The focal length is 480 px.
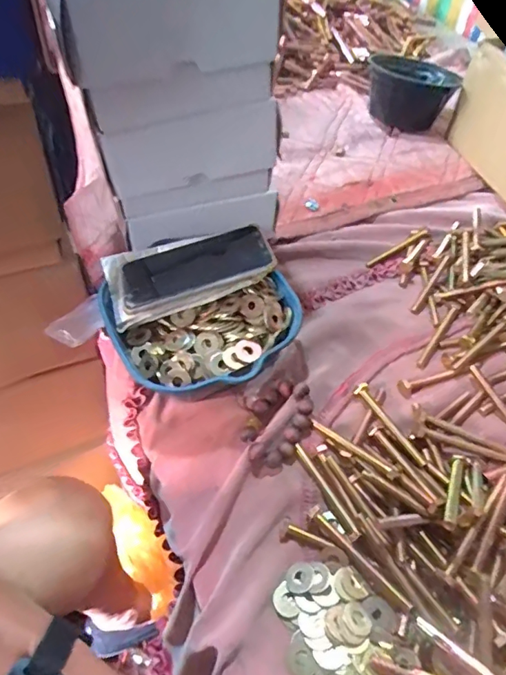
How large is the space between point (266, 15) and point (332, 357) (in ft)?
1.086

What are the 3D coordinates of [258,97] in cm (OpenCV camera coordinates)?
(0.5, -23.1, 46.3)

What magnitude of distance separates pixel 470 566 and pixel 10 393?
0.541 metres

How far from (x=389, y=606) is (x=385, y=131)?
754mm

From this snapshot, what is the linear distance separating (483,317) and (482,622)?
33.7 cm

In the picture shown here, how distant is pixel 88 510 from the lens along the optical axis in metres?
0.420

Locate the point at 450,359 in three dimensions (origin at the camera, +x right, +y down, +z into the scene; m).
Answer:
(0.224, 0.025, 0.545)

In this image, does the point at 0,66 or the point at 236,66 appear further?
the point at 236,66

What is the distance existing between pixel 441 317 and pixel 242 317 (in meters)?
0.256

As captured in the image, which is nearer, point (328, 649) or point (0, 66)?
point (0, 66)

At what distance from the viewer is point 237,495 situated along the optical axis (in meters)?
0.446

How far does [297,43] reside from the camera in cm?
93.1

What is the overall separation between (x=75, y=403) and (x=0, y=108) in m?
0.435

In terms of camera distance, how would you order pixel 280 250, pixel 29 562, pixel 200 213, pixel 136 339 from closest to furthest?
pixel 29 562, pixel 136 339, pixel 200 213, pixel 280 250

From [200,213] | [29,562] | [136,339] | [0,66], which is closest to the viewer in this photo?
[0,66]

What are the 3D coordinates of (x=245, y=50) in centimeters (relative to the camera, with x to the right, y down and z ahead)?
(-0.7, -25.3, 42.2)

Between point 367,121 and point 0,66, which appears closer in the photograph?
point 0,66

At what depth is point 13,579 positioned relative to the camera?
0.349m

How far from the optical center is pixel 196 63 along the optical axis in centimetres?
40.2

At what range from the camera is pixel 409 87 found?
31.08 inches

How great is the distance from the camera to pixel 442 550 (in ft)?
1.360

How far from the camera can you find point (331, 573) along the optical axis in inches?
15.60

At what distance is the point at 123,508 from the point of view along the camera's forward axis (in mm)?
702
